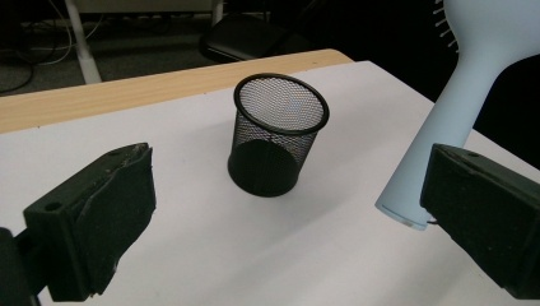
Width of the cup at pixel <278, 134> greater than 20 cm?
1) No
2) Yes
1)
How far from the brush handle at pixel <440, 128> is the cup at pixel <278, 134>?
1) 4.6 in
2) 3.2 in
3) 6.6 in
1)
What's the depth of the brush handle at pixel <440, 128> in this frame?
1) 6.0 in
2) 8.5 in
1)
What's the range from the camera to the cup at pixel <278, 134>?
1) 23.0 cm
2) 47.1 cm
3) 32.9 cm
1)
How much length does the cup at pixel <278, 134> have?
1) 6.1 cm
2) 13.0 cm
2)
